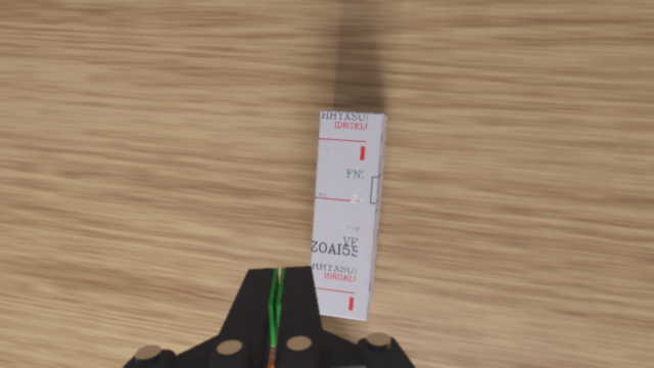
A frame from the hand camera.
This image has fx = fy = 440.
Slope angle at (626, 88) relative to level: 0°
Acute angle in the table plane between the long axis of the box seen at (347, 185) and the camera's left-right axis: 86°
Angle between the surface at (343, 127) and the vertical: 90°
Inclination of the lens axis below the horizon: 77°
